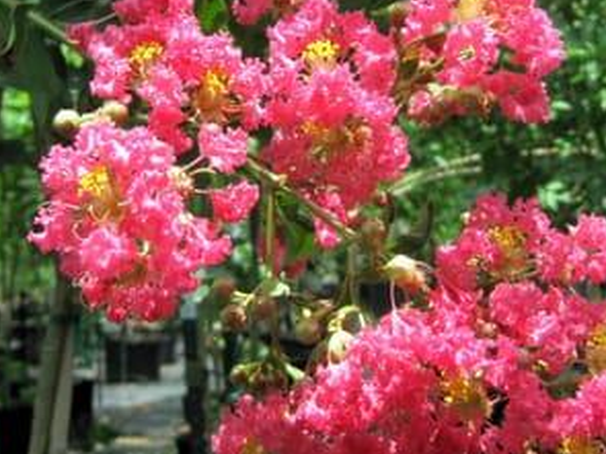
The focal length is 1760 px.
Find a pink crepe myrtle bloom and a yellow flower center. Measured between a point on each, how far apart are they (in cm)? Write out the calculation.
Pink crepe myrtle bloom: at (124, 222), depth ≈ 36.0 cm
Yellow flower center: at (335, 138), depth ≈ 38.3 cm
Gap in the image plane ≈ 4.8 cm
Depth gap = 38.3 - 36.0 = 2.3 cm
Straight-line distance = √(gap in the image plane² + depth gap²) = √(4.8² + 2.3²) = 5.3 cm
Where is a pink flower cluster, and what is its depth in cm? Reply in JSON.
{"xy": [315, 46], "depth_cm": 39.0}
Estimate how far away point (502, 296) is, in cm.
37.9
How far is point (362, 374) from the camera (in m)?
0.369
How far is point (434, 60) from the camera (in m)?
0.404
